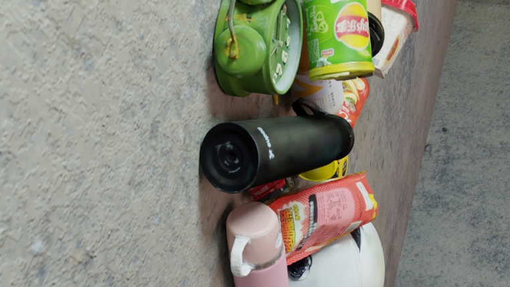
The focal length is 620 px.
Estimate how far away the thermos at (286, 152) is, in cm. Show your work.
Edge pixels: (200, 169), (349, 122)
True size across the view: about 17.3 cm
Apparent size = sqrt((349 - 200)^2 + (169 - 122)^2) = 156 px
Distance = focal length * true size / apparent size = 620 * 17.3 / 156 = 68.8 cm
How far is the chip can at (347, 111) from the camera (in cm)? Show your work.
Edge pixels: (365, 78), (319, 182)
True size across the view: about 17.3 cm
Apparent size = sqrt((365 - 319)^2 + (182 - 78)^2) = 114 px
Distance = focal length * true size / apparent size = 620 * 17.3 / 114 = 94.1 cm
